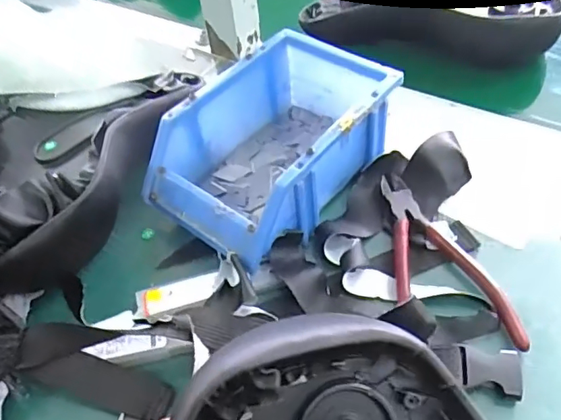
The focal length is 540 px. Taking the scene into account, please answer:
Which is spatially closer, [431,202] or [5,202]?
[5,202]

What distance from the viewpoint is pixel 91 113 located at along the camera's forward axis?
45.9cm

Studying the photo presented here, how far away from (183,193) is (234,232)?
0.055 m

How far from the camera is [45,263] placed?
37.9 cm

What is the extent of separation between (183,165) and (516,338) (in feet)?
0.869

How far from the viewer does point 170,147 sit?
0.405 m

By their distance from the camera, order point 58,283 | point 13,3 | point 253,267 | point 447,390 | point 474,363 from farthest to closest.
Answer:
point 13,3 → point 58,283 → point 253,267 → point 474,363 → point 447,390

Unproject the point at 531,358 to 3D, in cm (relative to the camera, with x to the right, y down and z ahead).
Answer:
(15.5, 9.2, 33.5)

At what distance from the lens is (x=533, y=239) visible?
393mm

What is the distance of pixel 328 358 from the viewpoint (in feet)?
0.703

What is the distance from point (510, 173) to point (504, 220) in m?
0.076

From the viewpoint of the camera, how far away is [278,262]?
0.380m

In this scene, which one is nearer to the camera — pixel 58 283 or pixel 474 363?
pixel 474 363

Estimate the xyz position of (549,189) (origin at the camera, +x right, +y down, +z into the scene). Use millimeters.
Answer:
(222, -17, 448)

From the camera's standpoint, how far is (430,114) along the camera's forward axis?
0.498 metres

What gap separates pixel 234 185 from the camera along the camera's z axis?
438 millimetres

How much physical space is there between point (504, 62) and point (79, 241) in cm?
46.9

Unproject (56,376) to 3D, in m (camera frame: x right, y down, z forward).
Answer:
(-0.142, 0.106, 0.344)

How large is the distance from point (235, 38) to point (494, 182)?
28.6 cm

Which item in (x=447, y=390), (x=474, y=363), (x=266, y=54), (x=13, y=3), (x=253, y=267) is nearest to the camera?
(x=447, y=390)

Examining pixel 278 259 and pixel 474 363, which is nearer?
pixel 474 363

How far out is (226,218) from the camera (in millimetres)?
370

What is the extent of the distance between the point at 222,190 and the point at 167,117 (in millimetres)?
74
